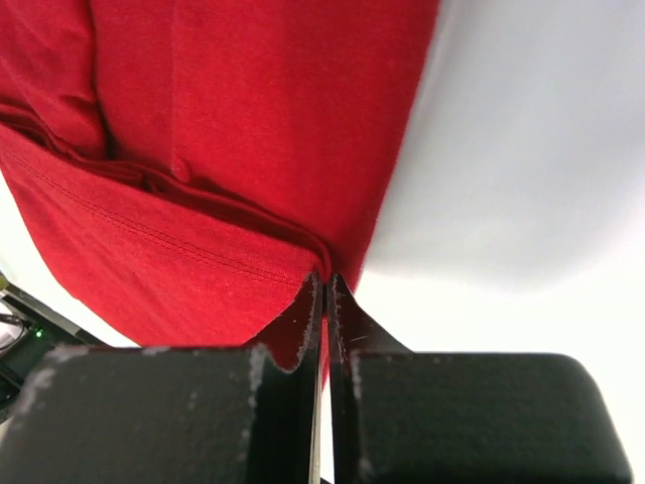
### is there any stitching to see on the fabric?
yes, a double line of stitching runs along the band near its edge.

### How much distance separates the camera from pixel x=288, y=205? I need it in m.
0.181 m

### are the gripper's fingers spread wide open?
no, they're closed together.

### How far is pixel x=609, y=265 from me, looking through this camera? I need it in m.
0.123 m

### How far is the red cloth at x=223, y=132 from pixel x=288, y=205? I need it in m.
0.043 m

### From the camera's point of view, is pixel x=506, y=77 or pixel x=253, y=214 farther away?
Pixel x=253, y=214

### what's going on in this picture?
a dark two-fingered gripper is closed on the edge of some red fabric over a white surface.

